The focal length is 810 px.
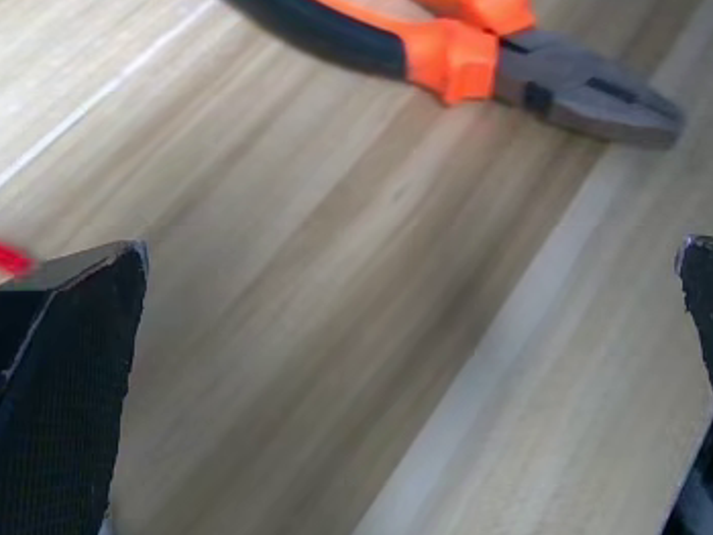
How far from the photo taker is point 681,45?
0.822ft

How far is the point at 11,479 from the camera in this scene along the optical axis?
67 millimetres

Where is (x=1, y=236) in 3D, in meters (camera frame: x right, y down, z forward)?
(-0.097, -0.008, 0.217)

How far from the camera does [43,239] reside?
0.216 metres

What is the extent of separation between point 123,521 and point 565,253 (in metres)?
0.126

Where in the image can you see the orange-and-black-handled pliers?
(447, 33)

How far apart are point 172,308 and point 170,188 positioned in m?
0.038

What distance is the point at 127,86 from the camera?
0.807 ft

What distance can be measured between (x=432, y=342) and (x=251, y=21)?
0.420ft

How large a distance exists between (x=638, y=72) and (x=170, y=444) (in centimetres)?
17.5

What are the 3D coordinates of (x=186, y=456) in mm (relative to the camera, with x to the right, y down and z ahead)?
(-39, 43, 186)

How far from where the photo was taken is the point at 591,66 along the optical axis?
228 millimetres

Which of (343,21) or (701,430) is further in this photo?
(343,21)

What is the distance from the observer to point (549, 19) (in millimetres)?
258

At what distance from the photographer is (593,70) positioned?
228mm

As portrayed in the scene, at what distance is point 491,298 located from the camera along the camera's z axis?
20.7 centimetres

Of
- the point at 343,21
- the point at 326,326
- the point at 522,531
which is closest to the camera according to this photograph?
the point at 522,531

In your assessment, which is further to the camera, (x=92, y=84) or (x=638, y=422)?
(x=92, y=84)
